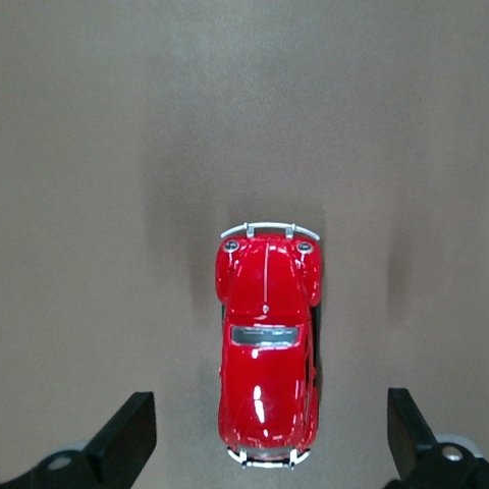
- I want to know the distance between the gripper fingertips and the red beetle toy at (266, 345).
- That's about 1.0 inches.
